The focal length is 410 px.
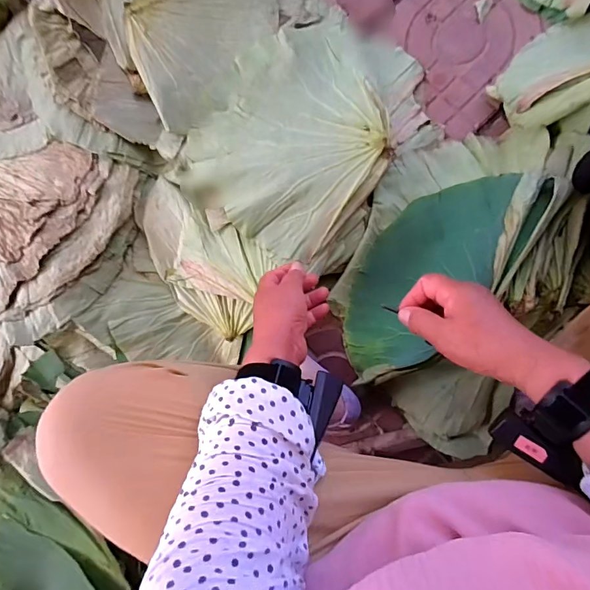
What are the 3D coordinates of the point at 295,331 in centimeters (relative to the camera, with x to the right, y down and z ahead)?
(0.0, 3.9, 43.6)

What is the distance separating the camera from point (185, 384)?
0.45m

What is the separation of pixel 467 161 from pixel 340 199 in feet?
0.86

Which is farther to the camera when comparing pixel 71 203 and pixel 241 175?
pixel 71 203

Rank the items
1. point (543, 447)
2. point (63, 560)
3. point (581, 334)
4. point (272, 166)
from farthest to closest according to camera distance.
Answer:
1. point (63, 560)
2. point (272, 166)
3. point (581, 334)
4. point (543, 447)

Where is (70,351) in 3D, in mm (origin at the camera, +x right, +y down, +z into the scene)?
(-422, 108, 788)

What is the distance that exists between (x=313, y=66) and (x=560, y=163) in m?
0.47

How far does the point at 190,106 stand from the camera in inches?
31.06

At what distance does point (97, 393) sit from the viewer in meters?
0.41

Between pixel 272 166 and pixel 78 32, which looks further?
pixel 78 32

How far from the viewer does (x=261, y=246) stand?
70.5 centimetres

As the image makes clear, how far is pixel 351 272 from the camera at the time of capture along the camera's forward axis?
0.72 metres

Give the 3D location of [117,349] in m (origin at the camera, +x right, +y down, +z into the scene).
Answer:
(-0.334, 0.103, 0.782)

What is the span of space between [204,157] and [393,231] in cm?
37.4

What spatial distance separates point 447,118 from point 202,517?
0.79 meters

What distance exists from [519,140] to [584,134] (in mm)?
96

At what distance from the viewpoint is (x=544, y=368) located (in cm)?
31.3

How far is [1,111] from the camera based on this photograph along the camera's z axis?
2.875 ft

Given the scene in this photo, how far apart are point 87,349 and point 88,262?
0.535ft

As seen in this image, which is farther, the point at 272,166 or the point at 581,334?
the point at 272,166

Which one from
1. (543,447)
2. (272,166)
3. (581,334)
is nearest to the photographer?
(543,447)

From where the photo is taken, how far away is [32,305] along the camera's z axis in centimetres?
78.0

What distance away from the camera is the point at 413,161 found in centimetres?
74.7
